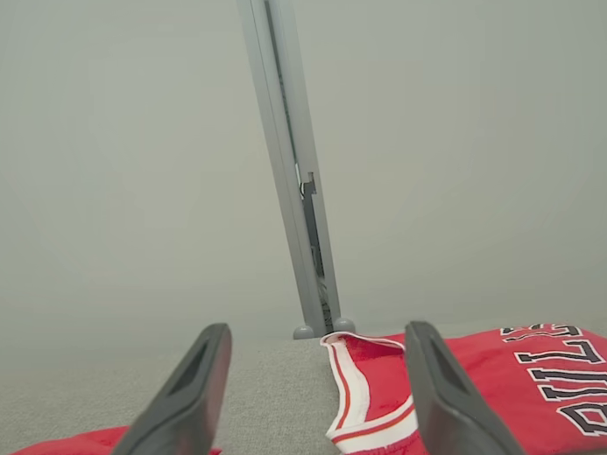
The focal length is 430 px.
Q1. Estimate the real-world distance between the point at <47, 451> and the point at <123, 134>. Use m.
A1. 0.551

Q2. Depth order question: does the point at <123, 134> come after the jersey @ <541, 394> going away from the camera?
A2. yes

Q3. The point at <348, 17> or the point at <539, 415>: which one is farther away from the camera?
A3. point at <348, 17>

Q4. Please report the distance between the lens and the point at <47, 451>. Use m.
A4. 0.250

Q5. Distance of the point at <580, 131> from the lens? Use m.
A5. 0.646

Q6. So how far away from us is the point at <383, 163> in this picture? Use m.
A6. 0.691

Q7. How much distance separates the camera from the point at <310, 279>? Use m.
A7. 0.759

